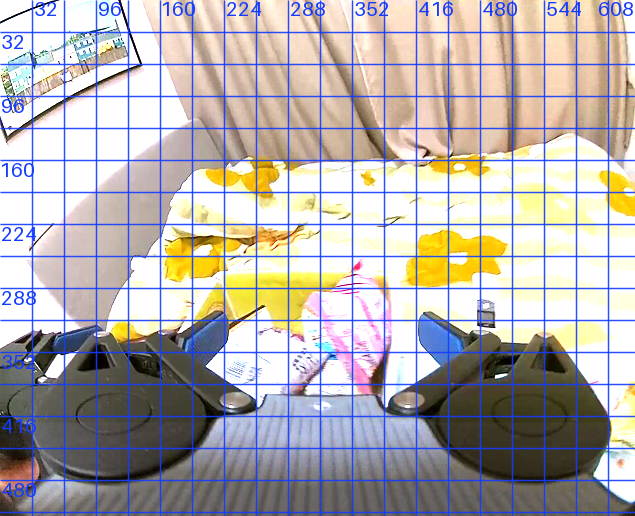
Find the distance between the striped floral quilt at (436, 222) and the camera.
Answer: 32.9 inches
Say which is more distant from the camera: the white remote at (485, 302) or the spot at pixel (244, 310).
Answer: the white remote at (485, 302)
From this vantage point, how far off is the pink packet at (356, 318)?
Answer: 10.4 inches
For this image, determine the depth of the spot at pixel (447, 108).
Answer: 40.1 inches
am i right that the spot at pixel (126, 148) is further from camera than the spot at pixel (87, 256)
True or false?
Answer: true
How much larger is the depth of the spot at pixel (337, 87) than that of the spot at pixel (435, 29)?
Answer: 13.3 inches
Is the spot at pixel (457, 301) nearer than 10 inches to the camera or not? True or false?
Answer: false
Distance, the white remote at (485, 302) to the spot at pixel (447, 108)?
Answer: 32.2 inches
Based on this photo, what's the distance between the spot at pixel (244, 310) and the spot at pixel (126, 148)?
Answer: 43.6 inches
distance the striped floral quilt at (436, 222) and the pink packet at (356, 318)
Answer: 26.2 inches
